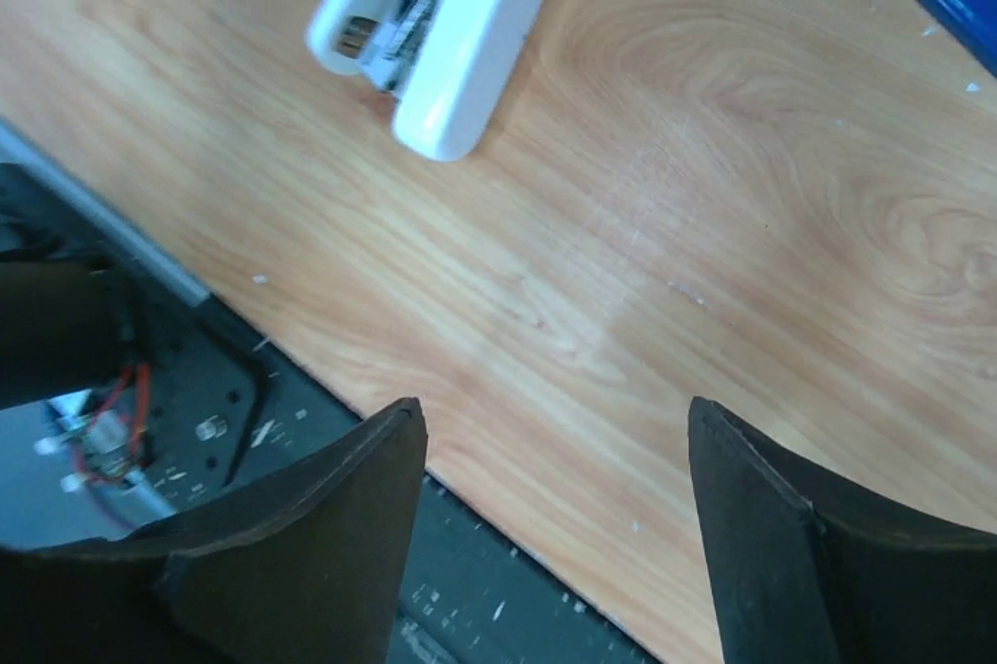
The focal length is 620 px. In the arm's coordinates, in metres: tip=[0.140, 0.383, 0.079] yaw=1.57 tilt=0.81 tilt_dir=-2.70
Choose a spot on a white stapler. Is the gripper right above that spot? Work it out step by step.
White stapler: pixel (432, 49)
Where the gripper would land: (634, 364)
Error right in the picture ≈ -0.051 m
Error up in the picture ≈ 0.098 m
Picture right, in the arm's axes = (cos(yaw), sin(yaw)) = (cos(1.57), sin(1.57)) = (0.001, 1.000)
Picture up, in the arm's axes = (-sin(yaw), cos(yaw)) = (-1.000, 0.001)
Move = error right · picture right + error up · picture up = -0.051 · (0.001, 1.000) + 0.098 · (-1.000, 0.001) = (-0.098, -0.051) m
New position = tip + move = (0.140, 0.383) + (-0.098, -0.051) = (0.042, 0.332) m
Length of the move = √((-0.098)² + (-0.051)²) = 0.110 m
Lined up (within 0.02 m)? 0.110 ≥ 0.02, so no
